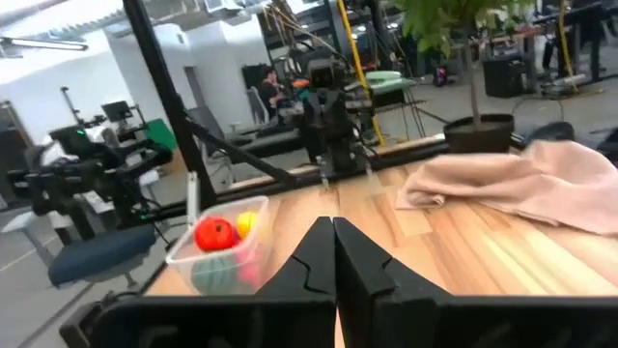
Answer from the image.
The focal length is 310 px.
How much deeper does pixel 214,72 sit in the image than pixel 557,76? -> Something like 105 cm.
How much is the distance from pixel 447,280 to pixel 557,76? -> I'd say 412 cm.
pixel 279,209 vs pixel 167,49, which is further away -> Pixel 167,49, it's more distant.
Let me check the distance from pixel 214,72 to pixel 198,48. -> They're about 36 cm apart.
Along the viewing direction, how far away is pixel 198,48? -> Pixel 198,48 sits about 429 cm away.
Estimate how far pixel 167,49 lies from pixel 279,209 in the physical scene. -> It comes to 430 cm.
